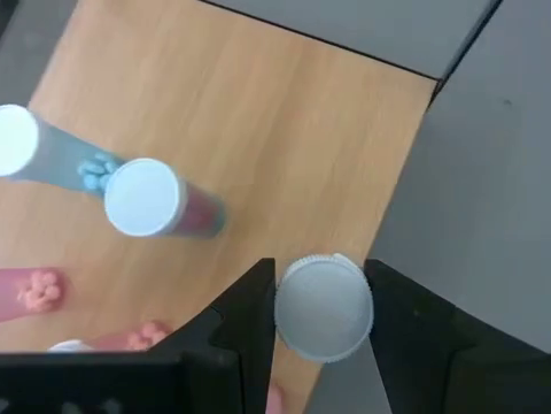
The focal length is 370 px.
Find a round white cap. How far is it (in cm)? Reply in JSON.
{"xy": [4, 142], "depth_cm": 12.9}
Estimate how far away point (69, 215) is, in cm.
18.9
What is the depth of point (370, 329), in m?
0.093
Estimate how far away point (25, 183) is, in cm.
19.4
